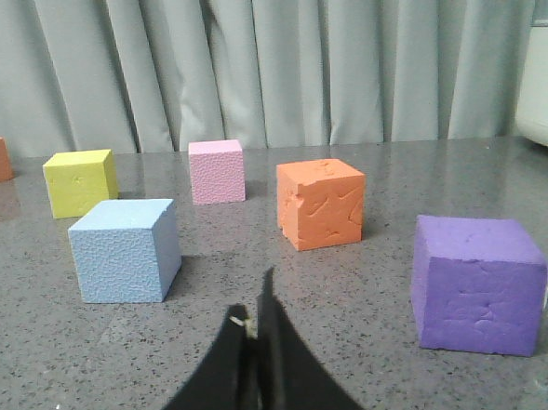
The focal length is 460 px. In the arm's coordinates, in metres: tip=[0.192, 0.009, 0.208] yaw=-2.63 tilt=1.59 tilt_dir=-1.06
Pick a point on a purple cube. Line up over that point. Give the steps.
Purple cube: pixel (478, 279)
Spot straight below the gripper: below the picture
Gap right in the picture: about 0.113 m
Gap up in the picture: about 0.119 m
Picture right, in the arm's axes = (cos(yaw), sin(yaw)) = (cos(-2.63), sin(-2.63)) = (-0.872, -0.490)
Picture up, in the arm's axes = (-sin(yaw), cos(yaw)) = (0.490, -0.872)
Move = gap right * picture right + gap up * picture up = 0.113 * (-0.872, -0.490) + 0.119 * (0.490, -0.872) = (-0.040, -0.159) m
Target = tip + move = (0.192, 0.009) + (-0.040, -0.159) = (0.152, -0.150) m
Length of the move = sqrt((-0.040)^2 + (-0.159)^2) = 0.164 m
Lined up to begin with (within 0.02 m)? 0.164 >= 0.02, so no
